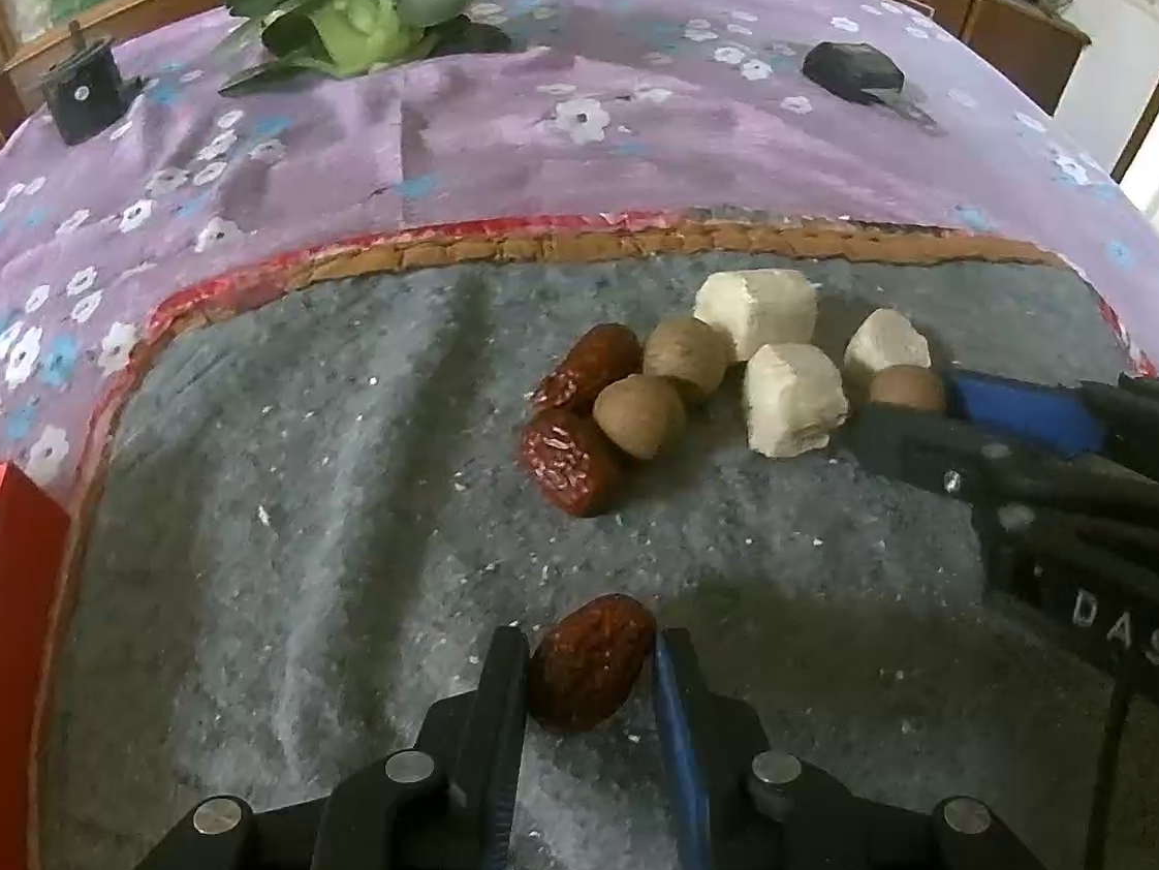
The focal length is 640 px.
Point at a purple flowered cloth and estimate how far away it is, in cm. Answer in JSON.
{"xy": [493, 145], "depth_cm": 23.3}
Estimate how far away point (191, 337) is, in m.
0.174
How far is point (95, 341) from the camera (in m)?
0.183
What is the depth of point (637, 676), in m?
0.121
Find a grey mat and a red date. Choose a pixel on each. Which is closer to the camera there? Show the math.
Grey mat: pixel (307, 568), depth ≈ 14.1 cm
Red date: pixel (593, 677), depth ≈ 11.4 cm
Depths: 11.4 < 14.1
Closer: red date
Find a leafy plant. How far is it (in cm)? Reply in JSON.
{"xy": [369, 0], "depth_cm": 23.9}
